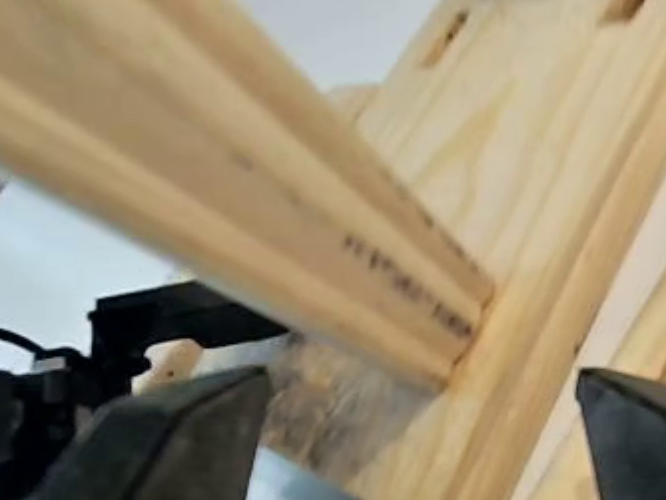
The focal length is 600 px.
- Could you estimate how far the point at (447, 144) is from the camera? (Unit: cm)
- 22.5 centimetres
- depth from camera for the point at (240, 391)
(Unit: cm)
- 8.9 centimetres
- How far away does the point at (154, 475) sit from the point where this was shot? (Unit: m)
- 0.064 metres
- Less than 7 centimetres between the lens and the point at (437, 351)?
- no
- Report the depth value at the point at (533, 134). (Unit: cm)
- 19.7 centimetres
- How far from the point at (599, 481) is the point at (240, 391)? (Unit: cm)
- 5.6 centimetres
